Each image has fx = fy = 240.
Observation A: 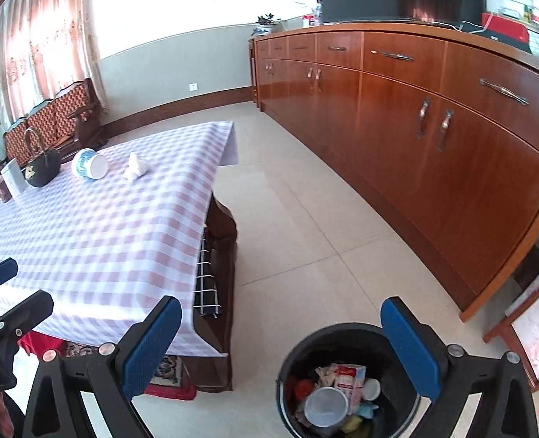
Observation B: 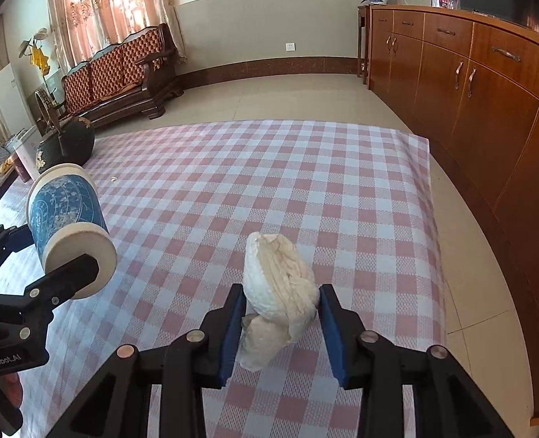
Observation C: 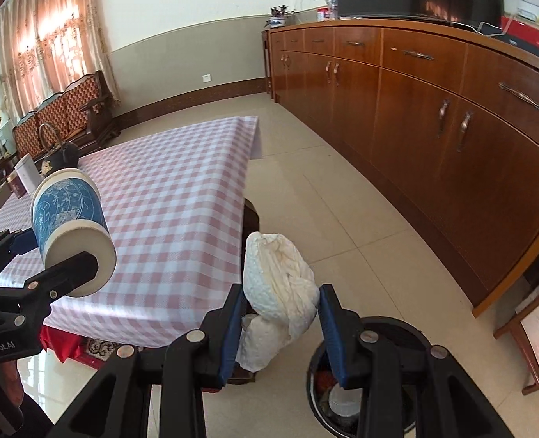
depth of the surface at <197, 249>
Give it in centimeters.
26.1 centimetres
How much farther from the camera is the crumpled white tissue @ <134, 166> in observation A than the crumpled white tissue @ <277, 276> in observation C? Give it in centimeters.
27.0 centimetres
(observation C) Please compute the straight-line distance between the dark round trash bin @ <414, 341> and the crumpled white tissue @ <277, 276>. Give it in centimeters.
41.5 centimetres
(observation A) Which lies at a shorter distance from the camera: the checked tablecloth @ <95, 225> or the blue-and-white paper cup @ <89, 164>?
the checked tablecloth
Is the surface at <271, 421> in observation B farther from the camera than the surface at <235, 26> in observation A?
no
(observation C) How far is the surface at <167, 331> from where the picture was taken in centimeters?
22.1 centimetres
